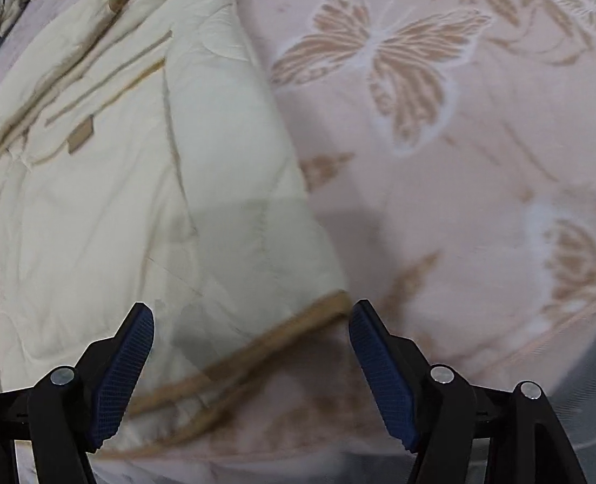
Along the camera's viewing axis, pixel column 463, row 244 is 0.12 metres out.
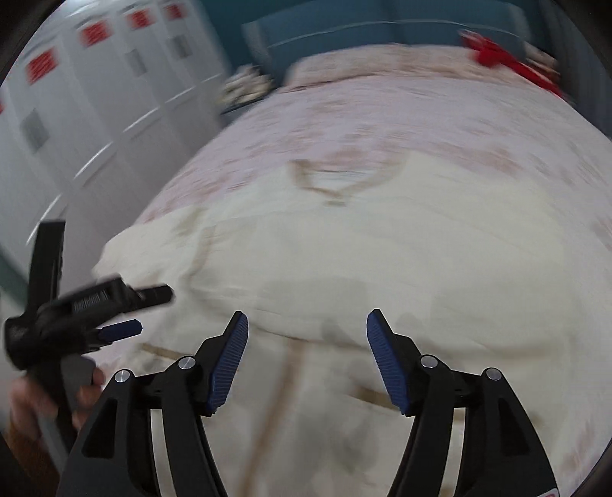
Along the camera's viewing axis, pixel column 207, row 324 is 0.24 metres out.
